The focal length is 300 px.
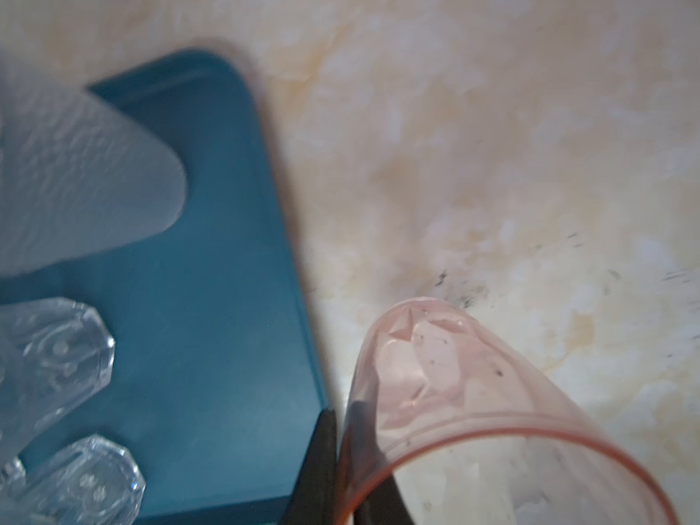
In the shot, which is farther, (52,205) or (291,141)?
(291,141)

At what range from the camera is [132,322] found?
19.3 centimetres

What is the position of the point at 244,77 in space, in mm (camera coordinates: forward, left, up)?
(170, 61, 100)

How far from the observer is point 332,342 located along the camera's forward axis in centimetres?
18.5

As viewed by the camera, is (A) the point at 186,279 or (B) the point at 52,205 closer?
(B) the point at 52,205

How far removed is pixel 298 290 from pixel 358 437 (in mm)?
106

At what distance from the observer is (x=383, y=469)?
0.069 m

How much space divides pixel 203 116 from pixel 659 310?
26.7 cm

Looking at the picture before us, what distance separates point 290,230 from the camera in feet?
0.586

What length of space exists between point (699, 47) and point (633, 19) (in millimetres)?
33

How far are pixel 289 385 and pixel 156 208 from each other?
12.0 cm

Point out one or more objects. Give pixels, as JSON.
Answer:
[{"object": "pink glass", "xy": [438, 369]}]

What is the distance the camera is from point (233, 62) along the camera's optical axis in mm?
169

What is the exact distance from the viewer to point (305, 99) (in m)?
0.168

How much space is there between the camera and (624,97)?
0.151 meters

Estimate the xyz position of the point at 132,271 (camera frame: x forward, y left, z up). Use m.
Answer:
(0.189, 0.137, -0.005)

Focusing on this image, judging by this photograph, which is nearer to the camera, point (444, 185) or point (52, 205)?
point (52, 205)

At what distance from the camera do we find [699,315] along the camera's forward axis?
0.527 ft
